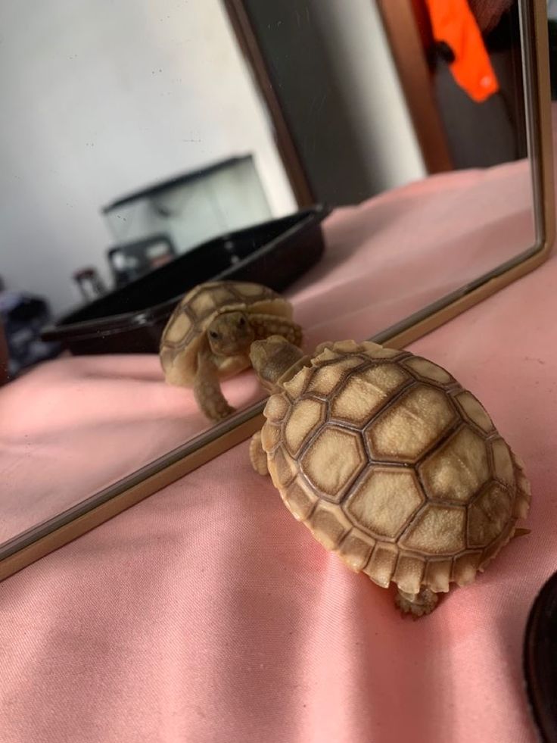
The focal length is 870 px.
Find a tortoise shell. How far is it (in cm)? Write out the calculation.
Location: (393, 466)
Edges: (286, 382), (497, 551)
Apparent span = sqrt((497 - 286)**2 + (551 - 382)**2) = 270 px
True span ~ 6.8 cm
Distance = focal length * true span / apparent span = 870 * 6.8 / 270 = 21.9 cm
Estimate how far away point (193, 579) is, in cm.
24.1
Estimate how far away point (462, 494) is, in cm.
21.1
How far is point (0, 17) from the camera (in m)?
0.291
